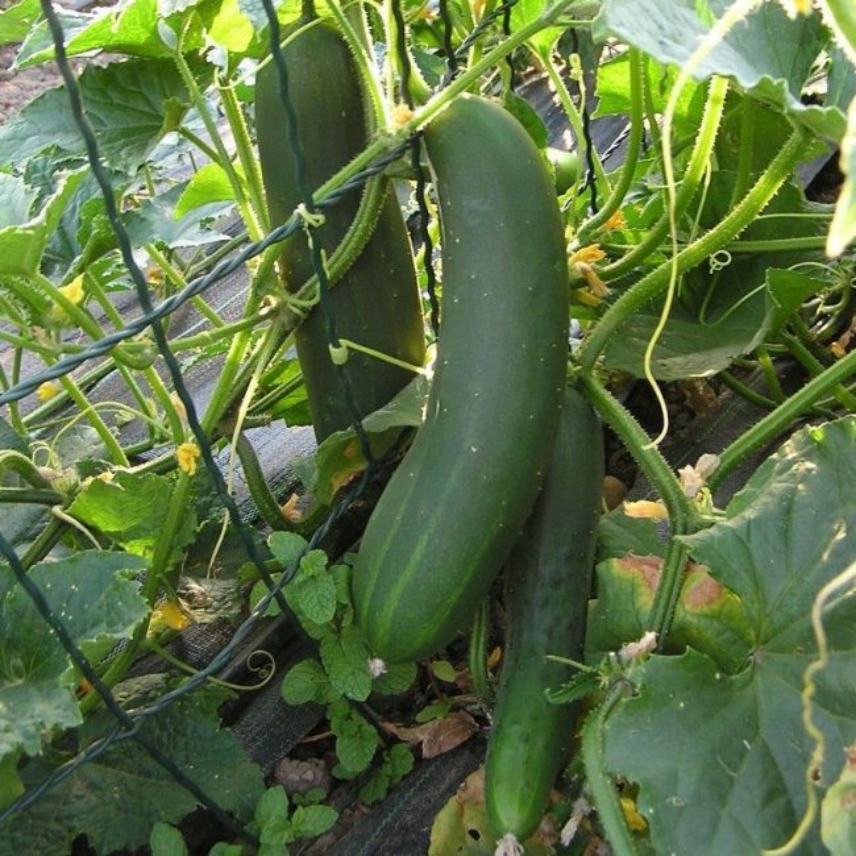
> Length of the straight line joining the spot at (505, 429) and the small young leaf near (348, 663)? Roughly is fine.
15 centimetres
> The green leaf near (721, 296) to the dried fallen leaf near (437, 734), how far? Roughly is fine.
29 centimetres
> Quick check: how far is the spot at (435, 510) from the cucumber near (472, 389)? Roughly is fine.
6 centimetres
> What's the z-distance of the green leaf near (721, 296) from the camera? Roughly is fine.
83 centimetres
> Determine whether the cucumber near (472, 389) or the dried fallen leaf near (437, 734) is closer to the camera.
the cucumber
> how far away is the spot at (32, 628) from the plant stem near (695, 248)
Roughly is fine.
35 centimetres
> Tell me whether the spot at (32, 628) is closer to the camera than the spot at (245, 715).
yep
